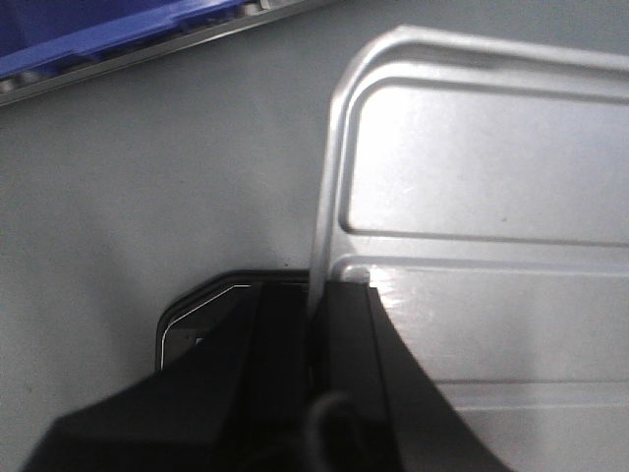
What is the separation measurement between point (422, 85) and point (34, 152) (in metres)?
1.006

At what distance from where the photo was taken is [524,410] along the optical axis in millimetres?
166

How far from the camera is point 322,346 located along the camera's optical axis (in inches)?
3.84

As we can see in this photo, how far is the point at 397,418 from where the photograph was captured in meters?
0.073

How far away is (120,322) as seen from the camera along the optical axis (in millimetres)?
1025

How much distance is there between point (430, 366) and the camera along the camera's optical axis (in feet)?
0.512

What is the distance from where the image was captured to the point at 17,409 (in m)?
1.075

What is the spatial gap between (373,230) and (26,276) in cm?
110.2

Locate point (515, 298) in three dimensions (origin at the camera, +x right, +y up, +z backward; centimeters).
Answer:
(6.8, -2.7, -15.6)

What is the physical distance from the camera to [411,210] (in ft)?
0.470

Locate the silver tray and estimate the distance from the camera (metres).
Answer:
[491, 197], 0.146 metres

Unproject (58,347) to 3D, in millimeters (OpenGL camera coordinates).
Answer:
(-512, -280, -1023)

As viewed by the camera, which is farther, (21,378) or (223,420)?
(21,378)

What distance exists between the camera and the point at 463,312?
15.4cm

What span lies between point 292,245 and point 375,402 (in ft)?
3.062

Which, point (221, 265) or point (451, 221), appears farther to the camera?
point (221, 265)

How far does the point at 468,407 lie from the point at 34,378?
1.148 m

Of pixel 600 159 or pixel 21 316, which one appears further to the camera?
pixel 21 316
